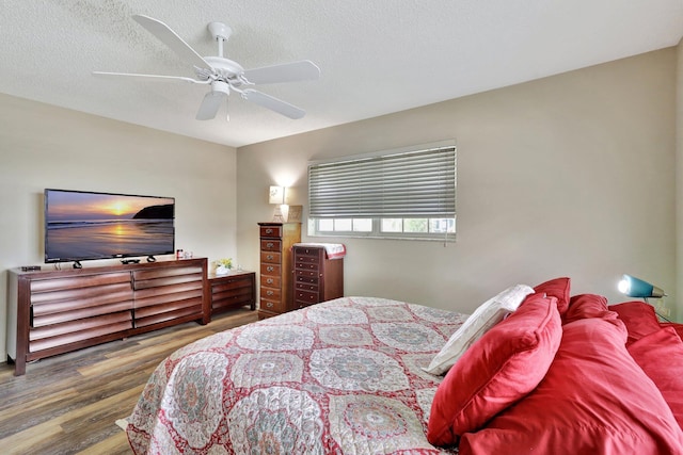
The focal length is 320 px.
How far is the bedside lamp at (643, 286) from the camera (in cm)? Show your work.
Opposite edges: (619, 279), (665, 296)
Real size: about 27.7 cm
Apparent size = sqrt((665 - 619)^2 + (296 - 279)^2) = 49 px
Distance = focal length * real size / apparent size = 320 * 27.7 / 49 = 180.9 cm
